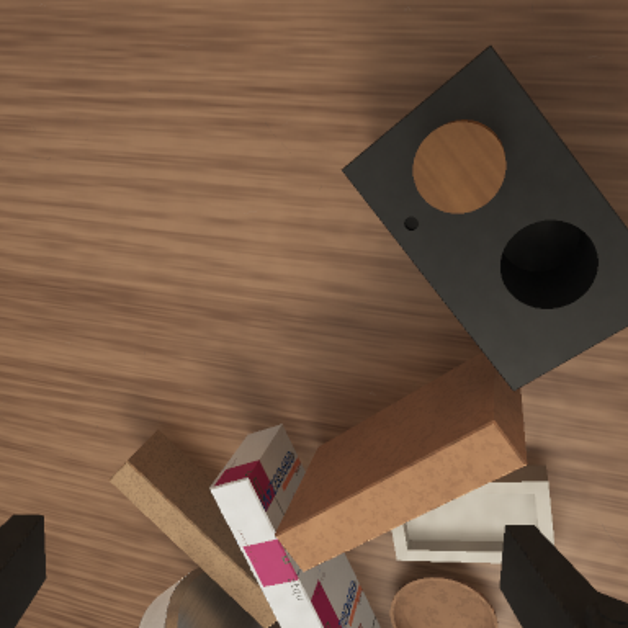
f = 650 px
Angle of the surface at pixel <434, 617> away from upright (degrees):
90
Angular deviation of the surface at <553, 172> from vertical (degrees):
90
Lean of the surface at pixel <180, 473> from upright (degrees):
0
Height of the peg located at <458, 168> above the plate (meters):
0.017
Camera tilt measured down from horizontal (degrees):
67
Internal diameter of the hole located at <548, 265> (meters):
0.030
